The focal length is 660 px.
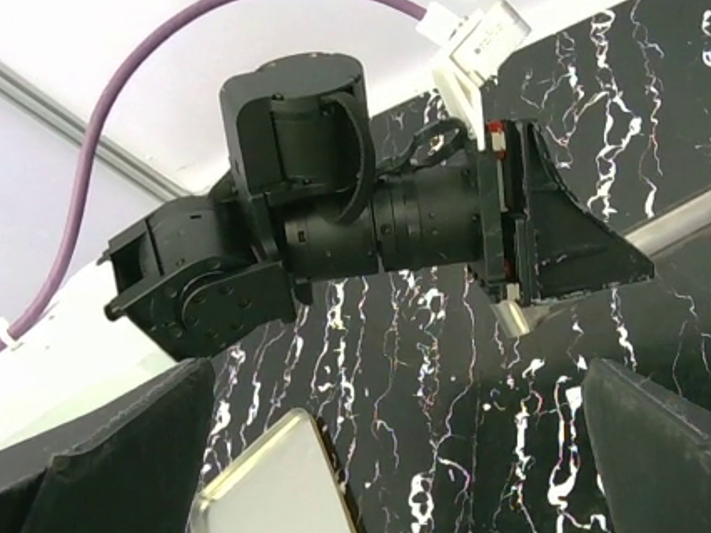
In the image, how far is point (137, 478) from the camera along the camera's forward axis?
0.360 feet

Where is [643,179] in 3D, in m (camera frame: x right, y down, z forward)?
(0.257, -0.078, 0.569)

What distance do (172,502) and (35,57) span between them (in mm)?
996

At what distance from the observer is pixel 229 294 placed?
1.077ft

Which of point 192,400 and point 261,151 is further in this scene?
point 261,151

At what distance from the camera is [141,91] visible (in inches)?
38.75

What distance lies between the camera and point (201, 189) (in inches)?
46.07

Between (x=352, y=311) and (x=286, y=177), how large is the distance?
417mm

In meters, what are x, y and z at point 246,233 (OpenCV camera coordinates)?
(-0.058, -0.018, 0.355)

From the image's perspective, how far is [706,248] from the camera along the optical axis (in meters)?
0.498

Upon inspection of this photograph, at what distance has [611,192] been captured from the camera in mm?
584

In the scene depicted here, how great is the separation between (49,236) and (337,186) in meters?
0.798

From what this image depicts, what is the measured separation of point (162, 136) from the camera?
3.505 feet

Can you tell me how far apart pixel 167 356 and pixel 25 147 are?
2.621 ft

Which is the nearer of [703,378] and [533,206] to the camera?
[533,206]

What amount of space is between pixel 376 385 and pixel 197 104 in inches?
21.67

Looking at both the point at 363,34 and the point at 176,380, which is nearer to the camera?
the point at 176,380

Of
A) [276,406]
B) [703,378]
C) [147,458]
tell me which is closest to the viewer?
[147,458]

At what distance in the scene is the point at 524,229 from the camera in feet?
1.104

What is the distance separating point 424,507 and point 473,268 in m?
0.263

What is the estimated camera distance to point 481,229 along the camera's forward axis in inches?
13.66

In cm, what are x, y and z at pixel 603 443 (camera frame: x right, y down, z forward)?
(5.1, 3.6, 12.9)

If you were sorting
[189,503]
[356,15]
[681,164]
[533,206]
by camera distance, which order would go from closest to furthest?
[189,503]
[533,206]
[681,164]
[356,15]
